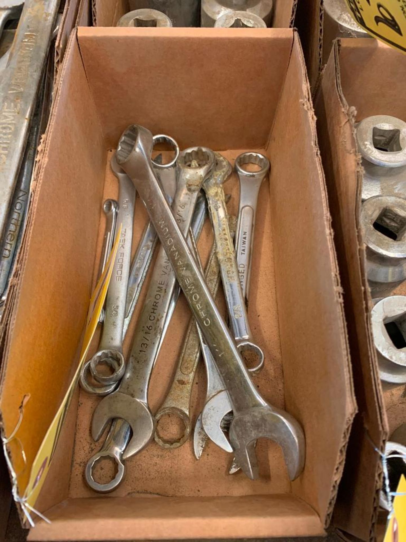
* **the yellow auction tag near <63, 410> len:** 17.7 cm.
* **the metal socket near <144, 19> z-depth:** 57.8 cm.
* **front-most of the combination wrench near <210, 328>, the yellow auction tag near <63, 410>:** The yellow auction tag.
